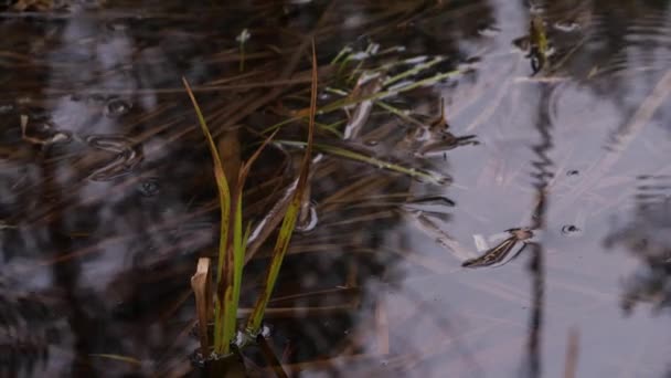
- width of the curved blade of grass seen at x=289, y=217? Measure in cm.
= 1.0
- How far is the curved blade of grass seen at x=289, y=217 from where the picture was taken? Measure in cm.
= 108.9
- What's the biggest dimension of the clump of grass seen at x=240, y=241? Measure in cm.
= 27.8
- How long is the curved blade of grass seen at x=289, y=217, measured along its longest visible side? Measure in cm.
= 26.2
